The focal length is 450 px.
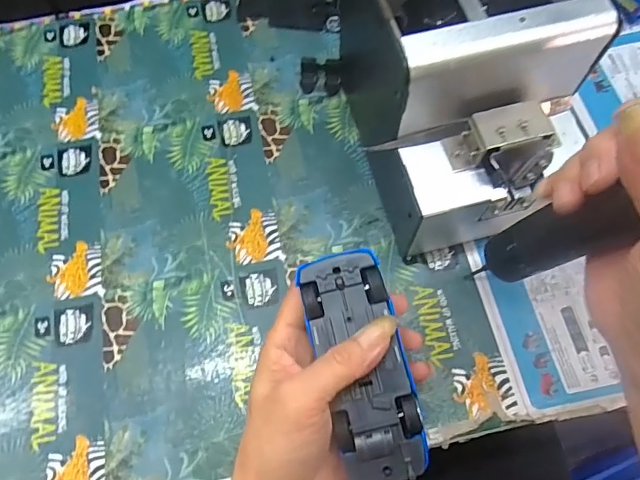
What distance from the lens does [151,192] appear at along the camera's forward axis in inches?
14.88

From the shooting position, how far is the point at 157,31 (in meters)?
0.441

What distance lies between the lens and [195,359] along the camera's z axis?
325 mm

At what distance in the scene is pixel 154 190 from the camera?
1.243 ft

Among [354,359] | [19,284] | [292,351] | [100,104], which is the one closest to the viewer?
[354,359]

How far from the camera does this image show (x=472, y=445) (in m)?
0.440

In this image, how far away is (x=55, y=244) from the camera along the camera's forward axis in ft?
1.184

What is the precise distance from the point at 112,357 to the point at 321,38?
336 millimetres

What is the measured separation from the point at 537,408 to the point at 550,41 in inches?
9.16

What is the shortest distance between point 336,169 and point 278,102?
0.087 meters

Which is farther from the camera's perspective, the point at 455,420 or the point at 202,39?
the point at 202,39

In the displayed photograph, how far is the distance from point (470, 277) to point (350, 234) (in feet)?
0.321

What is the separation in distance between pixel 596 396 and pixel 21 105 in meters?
0.525

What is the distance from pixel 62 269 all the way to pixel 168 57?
21.8cm

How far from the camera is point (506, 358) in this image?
1.056ft

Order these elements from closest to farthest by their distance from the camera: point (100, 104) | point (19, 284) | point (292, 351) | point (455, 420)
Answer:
1. point (292, 351)
2. point (455, 420)
3. point (19, 284)
4. point (100, 104)

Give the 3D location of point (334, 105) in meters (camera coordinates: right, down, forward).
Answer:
(0.013, -0.120, 0.405)

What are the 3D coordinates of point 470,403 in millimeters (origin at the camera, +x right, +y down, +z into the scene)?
(103, 112, 310)

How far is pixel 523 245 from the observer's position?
27.2 centimetres

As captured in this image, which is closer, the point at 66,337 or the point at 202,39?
the point at 66,337

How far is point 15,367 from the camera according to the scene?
32.7 centimetres

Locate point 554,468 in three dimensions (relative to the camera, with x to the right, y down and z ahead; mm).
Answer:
(239, 232, 461)

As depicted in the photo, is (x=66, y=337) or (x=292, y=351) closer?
(x=292, y=351)
